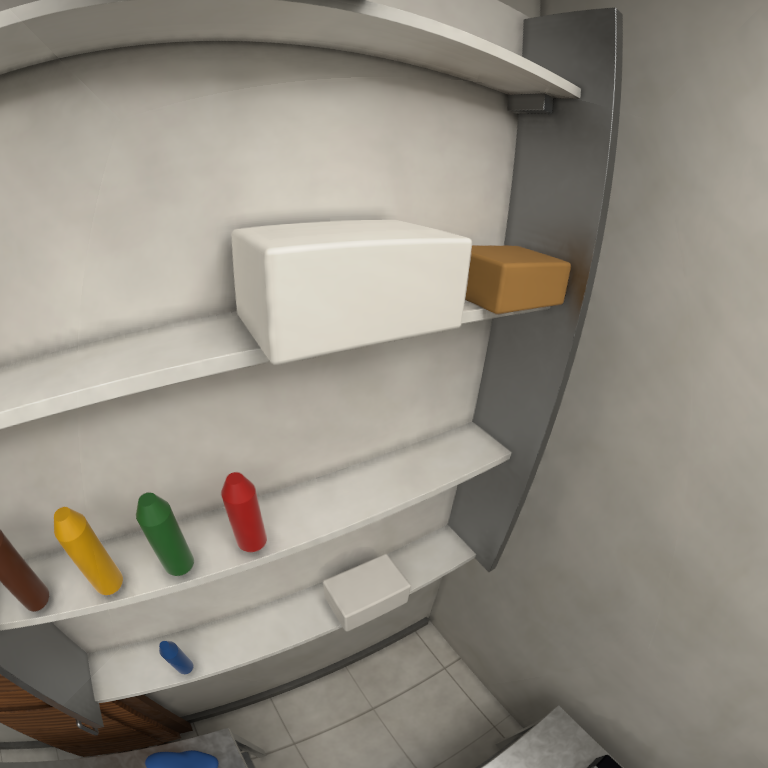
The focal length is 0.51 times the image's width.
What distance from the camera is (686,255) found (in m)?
0.798

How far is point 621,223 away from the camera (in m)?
0.944

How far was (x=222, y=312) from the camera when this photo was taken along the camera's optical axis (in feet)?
2.522

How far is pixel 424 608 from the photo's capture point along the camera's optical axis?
249.0 cm

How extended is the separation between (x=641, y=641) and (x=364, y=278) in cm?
165.9

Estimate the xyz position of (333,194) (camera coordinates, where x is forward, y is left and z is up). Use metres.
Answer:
(0.774, 0.109, 0.410)

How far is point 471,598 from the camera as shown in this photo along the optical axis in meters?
2.087

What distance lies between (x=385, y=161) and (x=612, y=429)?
1060 millimetres

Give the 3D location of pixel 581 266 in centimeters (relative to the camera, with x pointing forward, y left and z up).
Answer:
(89.9, -51.5, 30.6)

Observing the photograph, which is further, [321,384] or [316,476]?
[316,476]

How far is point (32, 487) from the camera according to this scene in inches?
25.67

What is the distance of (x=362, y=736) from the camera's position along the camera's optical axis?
181.8cm

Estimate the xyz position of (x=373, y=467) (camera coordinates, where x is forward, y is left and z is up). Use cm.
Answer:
(119.6, 3.3, -25.9)

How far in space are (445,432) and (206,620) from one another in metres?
1.162

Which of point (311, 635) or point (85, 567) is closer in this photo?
point (85, 567)

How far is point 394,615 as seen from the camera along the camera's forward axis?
2.274 metres

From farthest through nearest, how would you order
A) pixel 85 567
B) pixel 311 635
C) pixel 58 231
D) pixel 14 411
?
pixel 311 635, pixel 85 567, pixel 58 231, pixel 14 411

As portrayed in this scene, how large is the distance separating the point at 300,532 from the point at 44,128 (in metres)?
1.078

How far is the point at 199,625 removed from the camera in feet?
3.870

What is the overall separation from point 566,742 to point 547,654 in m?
0.513

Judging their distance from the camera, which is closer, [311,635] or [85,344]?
[85,344]

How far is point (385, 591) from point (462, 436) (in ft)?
2.068

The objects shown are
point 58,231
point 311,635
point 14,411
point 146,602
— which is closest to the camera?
point 14,411
